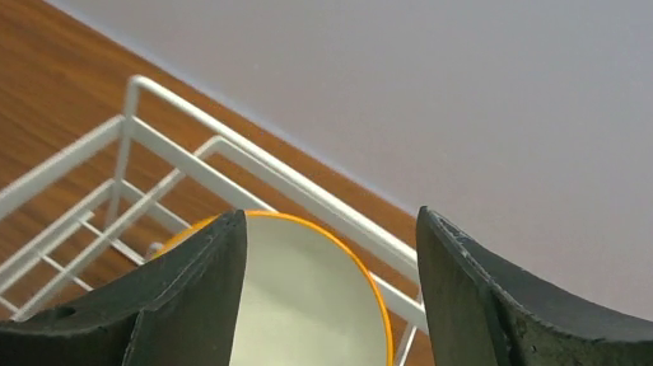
Operator: Can you tell how far the dish rack near (125, 127) is from the camera, in centimetres?
Robot: 24.5
Operator: If the jaws kept going straight ahead, would they pass within 5 cm of the dish rack near (125, 127)?
Robot: no
Operator: Is the fingertip distance to the white bowl near (312, 352) shorter than 5.1 cm?
Robot: no
